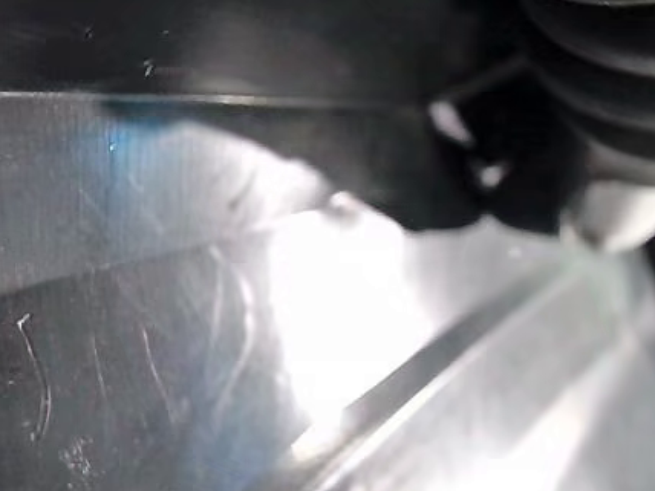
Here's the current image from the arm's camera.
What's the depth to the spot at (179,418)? 79 millimeters
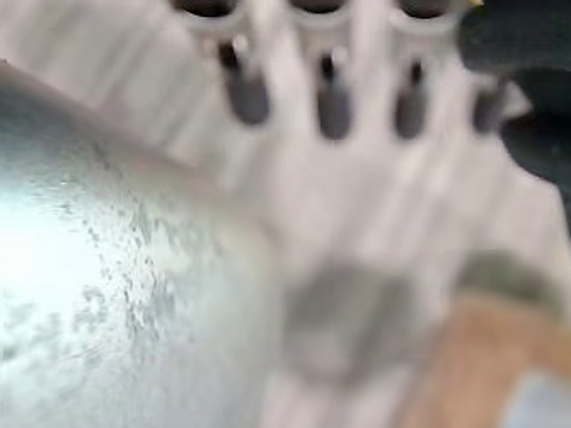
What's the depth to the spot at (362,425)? 612 millimeters
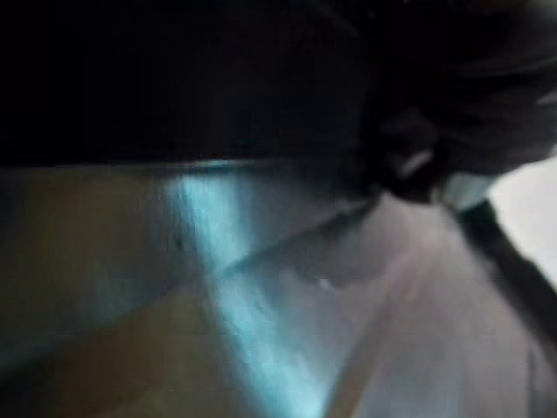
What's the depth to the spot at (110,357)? 66 millimeters
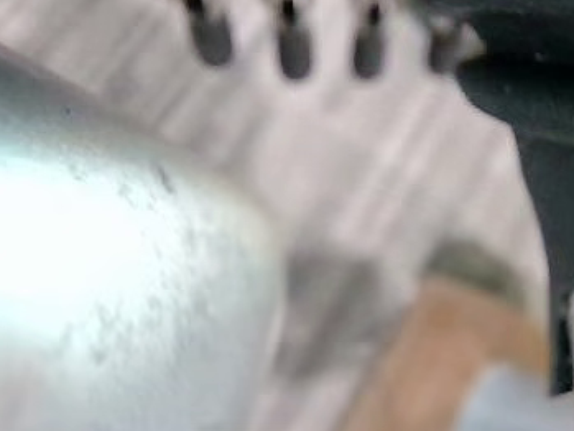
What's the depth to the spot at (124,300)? 115 millimeters
